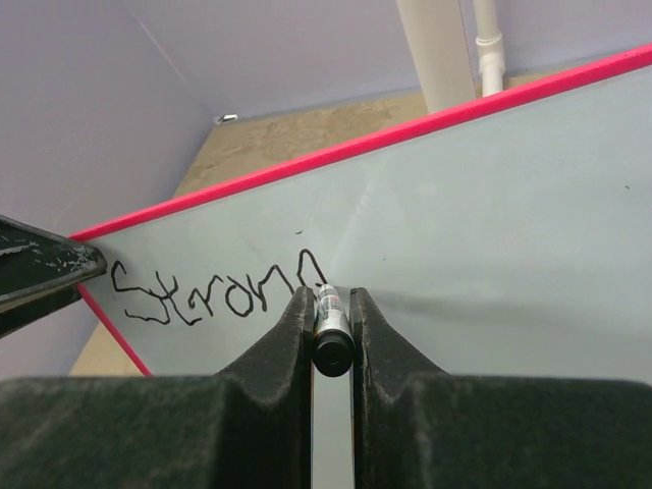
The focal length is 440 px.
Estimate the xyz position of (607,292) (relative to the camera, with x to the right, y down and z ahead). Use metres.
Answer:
(0.127, 0.022, 0.195)

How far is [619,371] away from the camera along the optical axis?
8.43 inches

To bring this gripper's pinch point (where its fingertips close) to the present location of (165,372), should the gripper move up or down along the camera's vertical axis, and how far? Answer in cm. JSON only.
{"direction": "down", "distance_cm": 5.7}

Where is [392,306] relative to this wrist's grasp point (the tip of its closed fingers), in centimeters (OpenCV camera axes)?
(3.2, 0.3, 7.7)

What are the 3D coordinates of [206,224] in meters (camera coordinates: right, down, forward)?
(-0.061, -0.010, 0.227)

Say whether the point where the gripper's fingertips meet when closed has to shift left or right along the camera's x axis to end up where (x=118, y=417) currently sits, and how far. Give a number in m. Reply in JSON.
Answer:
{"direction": "left", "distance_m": 0.018}

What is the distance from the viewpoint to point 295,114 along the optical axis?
765mm

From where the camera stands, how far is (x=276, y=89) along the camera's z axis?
2.581 ft

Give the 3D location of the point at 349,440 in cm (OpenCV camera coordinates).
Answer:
(1.5, 12.2, 27.3)

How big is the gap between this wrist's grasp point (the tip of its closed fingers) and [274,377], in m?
0.073

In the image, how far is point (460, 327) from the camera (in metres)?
0.222

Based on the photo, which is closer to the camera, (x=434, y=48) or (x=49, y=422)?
(x=49, y=422)

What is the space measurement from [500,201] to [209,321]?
0.174 m

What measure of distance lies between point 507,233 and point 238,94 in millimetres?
731

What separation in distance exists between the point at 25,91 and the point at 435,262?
0.638 m

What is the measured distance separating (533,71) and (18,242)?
2.018ft

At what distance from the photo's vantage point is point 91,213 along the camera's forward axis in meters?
0.675

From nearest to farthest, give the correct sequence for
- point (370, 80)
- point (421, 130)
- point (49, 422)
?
point (49, 422)
point (421, 130)
point (370, 80)

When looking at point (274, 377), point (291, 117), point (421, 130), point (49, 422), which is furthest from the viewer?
point (291, 117)

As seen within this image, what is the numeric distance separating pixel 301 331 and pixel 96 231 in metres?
0.188

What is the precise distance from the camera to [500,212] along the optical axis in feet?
0.615

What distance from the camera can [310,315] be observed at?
0.116 metres

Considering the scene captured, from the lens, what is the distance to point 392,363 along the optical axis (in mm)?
84

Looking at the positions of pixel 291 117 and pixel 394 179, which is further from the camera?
pixel 291 117

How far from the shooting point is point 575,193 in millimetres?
176
